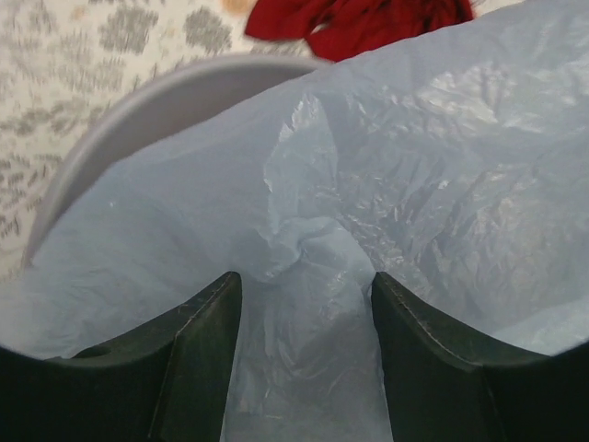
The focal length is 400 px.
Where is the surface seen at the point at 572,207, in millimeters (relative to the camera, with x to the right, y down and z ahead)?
(102, -5, 138)

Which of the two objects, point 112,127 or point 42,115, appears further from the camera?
point 42,115

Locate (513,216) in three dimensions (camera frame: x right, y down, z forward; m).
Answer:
(0.077, -0.001, 0.134)

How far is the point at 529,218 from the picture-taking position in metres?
0.14

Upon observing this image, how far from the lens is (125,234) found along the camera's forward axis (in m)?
0.13

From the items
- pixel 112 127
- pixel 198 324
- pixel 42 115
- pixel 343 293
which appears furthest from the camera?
pixel 42 115

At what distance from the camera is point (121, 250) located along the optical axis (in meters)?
0.13

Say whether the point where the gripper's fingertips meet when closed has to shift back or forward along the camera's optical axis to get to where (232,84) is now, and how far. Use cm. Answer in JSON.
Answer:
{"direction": "forward", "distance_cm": 6.6}

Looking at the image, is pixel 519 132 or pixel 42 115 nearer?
pixel 519 132

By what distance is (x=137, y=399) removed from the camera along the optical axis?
6.2 centimetres

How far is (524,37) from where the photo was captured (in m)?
0.15

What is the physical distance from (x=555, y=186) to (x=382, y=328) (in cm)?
8.3

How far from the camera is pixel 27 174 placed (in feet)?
1.36

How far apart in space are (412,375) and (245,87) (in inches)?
7.04

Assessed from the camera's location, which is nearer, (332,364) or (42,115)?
(332,364)

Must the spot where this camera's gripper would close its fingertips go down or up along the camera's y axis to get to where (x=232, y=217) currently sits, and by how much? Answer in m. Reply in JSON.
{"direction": "up", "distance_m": 0.021}

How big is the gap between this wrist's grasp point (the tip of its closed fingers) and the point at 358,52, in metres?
0.47

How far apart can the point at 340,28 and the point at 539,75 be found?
0.45 metres

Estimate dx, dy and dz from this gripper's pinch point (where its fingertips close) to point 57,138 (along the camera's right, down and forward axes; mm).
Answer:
(-256, -107, 280)

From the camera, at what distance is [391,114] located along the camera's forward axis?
138 millimetres

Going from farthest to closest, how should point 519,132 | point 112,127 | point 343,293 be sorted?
point 112,127 > point 519,132 > point 343,293

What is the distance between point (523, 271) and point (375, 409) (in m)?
0.07

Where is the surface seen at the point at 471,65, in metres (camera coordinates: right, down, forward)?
(0.067, -0.059, 0.146)

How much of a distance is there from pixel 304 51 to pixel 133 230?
462 mm

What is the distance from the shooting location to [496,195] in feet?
0.45

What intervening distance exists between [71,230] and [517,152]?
159mm

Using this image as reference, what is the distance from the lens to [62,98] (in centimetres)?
43.7
